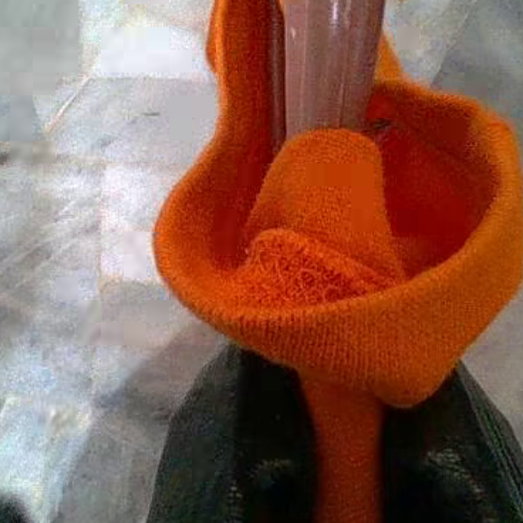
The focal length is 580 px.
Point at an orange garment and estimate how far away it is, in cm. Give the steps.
Pixel: (353, 259)
Edges: (155, 239), (490, 320)
Apparent span = sqrt((490 - 155)^2 + (320 - 239)^2) = 345 px
Actual span ≈ 4.0 cm
Distance = focal length * actual span / apparent span = 580 * 4.0 / 345 = 6.7 cm
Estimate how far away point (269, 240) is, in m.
0.068
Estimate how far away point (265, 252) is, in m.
0.068
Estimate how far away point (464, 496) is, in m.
0.057
